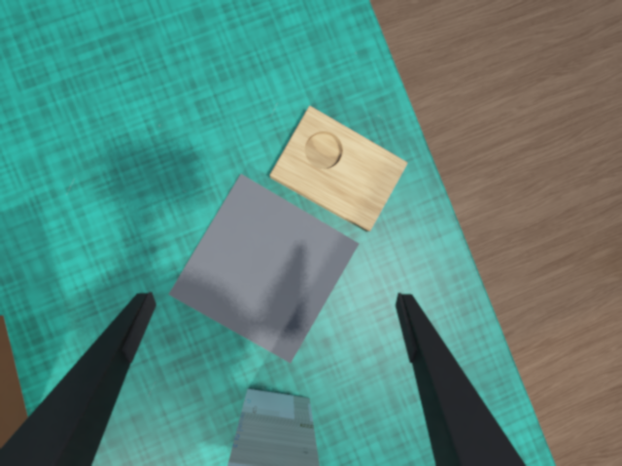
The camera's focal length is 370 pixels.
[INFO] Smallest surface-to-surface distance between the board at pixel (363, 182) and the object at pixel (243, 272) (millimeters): 9
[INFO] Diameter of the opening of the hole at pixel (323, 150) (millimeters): 26
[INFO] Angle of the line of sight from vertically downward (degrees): 4
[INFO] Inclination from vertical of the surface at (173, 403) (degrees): 90
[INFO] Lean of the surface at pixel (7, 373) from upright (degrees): 0
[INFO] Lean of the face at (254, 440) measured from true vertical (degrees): 0
